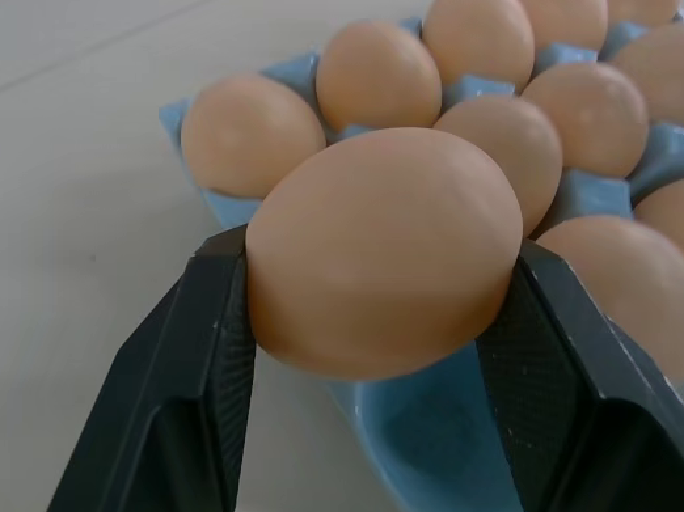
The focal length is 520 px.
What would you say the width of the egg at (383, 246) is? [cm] 4.2
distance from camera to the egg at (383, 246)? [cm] 7.5
